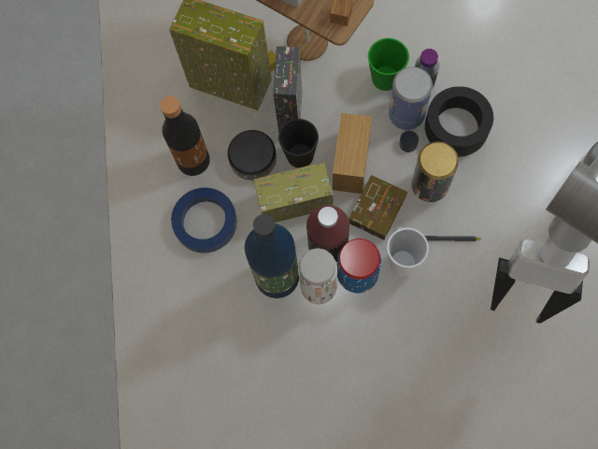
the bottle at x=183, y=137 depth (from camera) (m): 1.36
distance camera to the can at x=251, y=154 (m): 1.47
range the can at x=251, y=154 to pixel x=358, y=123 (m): 0.19
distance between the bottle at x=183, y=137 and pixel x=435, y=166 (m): 0.41
